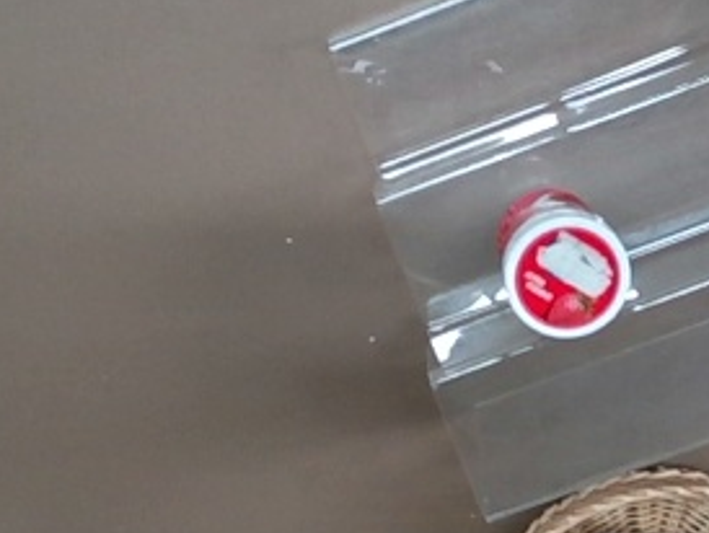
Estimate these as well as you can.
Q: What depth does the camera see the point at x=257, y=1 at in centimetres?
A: 57.0 cm
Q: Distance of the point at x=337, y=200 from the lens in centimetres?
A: 59.3 cm
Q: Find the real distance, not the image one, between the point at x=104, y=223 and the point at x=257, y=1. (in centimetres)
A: 15.5 cm
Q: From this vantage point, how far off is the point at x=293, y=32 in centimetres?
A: 57.2 cm
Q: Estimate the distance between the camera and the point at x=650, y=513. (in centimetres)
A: 60.4 cm
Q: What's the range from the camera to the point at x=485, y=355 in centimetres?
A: 56.2 cm
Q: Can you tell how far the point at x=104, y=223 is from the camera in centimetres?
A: 61.1 cm
